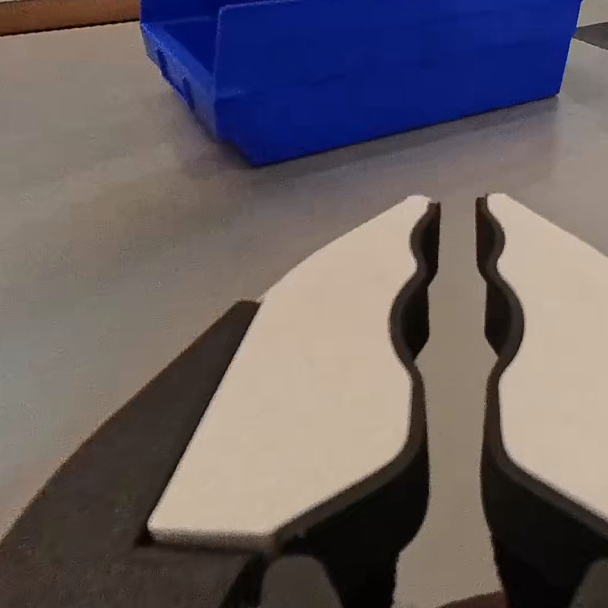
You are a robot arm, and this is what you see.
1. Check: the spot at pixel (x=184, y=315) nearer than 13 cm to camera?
no
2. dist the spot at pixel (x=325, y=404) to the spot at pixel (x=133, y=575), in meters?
Best guess: 0.026 m.
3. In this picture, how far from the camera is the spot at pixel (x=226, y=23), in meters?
It's 0.340 m away.
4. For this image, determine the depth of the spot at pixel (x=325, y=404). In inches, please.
Its depth is about 3.2 in.
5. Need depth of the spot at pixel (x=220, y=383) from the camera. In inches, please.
Approximately 3.4 in.
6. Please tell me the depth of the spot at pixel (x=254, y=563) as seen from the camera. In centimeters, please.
6.7 cm, roughly.
